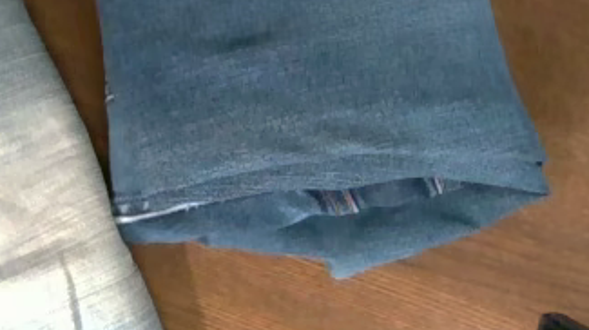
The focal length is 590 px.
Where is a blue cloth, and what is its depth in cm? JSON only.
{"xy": [323, 131], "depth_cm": 25.1}
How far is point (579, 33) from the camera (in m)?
0.323
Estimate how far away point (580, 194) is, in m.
0.310
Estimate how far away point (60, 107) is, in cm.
28.6
